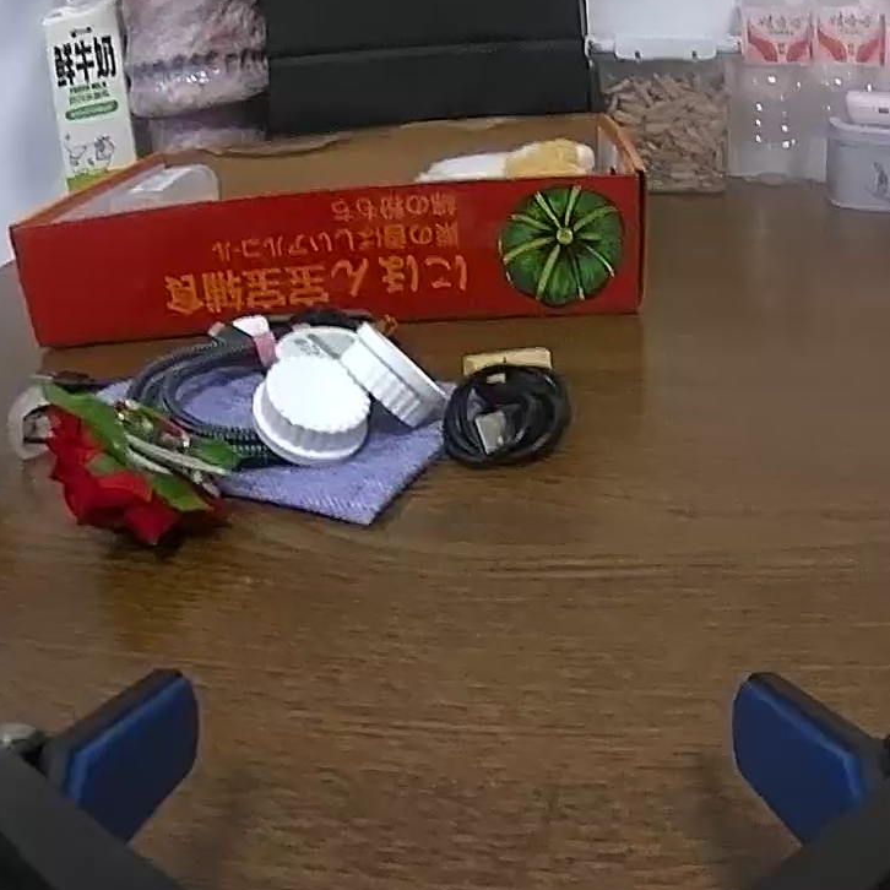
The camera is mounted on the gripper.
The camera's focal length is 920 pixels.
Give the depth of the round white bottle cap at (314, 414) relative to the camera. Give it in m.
The camera is 0.304 m from the round white bottle cap at (314, 414).
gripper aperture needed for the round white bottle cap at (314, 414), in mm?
The round white bottle cap at (314, 414): about 41 mm.
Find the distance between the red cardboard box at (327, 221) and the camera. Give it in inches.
About 16.4 in from the camera.
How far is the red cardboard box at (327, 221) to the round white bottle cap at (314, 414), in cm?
That's roughly 15.0 cm.
